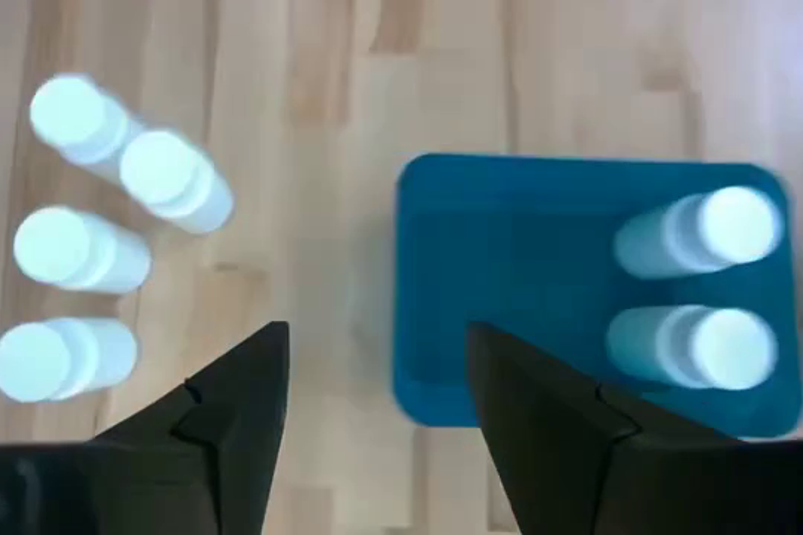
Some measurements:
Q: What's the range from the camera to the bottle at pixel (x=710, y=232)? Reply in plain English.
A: Somewhere near 22.4 cm.
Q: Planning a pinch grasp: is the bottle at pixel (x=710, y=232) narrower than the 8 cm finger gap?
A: Yes.
